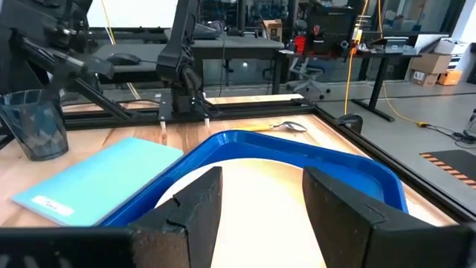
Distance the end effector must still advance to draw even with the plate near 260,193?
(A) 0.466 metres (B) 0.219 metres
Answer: (B) 0.219 metres
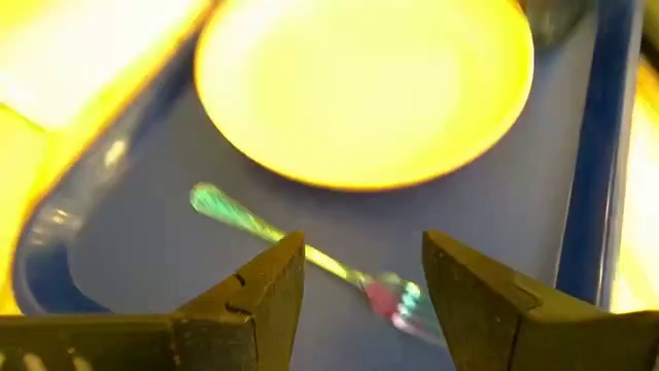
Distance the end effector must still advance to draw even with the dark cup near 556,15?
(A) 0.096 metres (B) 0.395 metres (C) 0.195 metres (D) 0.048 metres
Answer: (C) 0.195 metres
